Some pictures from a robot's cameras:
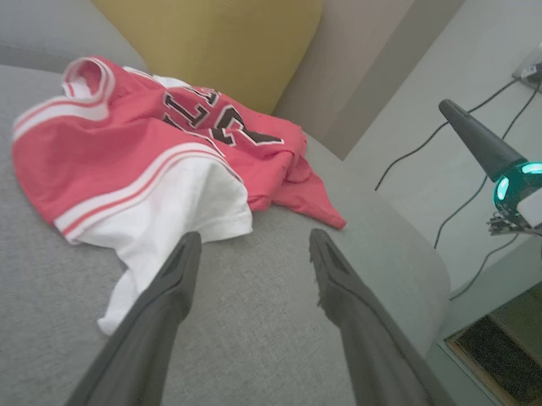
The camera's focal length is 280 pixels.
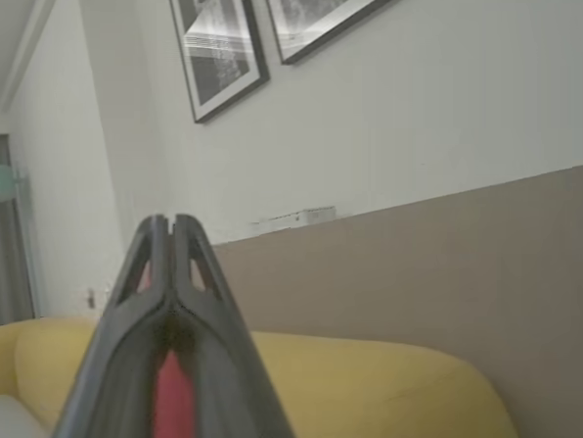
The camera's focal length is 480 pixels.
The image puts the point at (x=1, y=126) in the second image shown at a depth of 132.1 inches.
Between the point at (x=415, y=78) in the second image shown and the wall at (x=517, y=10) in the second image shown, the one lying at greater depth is the point at (x=415, y=78) in the second image shown.
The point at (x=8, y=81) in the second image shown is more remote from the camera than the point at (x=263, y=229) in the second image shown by 66.2 inches.
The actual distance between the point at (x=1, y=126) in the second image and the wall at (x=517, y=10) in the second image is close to 141.4 inches.
